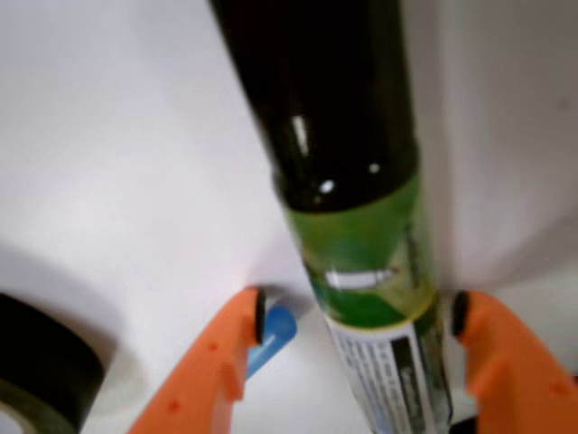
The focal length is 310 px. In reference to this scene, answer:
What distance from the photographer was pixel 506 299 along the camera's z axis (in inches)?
2.93

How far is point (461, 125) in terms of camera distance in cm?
4.9

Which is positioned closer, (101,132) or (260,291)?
(101,132)

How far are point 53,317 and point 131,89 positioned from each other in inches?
2.38

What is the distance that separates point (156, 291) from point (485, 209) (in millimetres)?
70

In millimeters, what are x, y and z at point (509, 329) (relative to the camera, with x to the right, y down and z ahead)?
(39, 20, 58)

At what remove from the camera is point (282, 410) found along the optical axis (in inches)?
4.10

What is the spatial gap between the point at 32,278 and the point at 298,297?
5.7cm

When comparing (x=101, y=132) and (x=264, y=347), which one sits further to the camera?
(x=264, y=347)

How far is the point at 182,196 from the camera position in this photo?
0.178 feet

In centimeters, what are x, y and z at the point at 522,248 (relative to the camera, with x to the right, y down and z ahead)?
(4.7, 0.5, 6.5)

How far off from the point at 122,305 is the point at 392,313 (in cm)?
6.0

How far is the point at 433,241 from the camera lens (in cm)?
6.3

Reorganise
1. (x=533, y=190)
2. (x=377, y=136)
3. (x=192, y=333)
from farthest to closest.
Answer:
(x=192, y=333), (x=533, y=190), (x=377, y=136)

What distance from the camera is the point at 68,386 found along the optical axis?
0.070 m

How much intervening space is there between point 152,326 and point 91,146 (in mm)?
47

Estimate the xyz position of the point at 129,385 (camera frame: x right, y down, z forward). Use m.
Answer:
(-0.050, 0.048, 0.091)

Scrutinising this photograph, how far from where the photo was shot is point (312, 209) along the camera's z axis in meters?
0.037

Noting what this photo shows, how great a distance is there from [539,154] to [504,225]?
0.015 m

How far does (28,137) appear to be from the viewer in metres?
0.047

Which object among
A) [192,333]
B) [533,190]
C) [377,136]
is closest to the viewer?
[377,136]

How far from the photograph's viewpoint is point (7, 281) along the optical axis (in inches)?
2.56
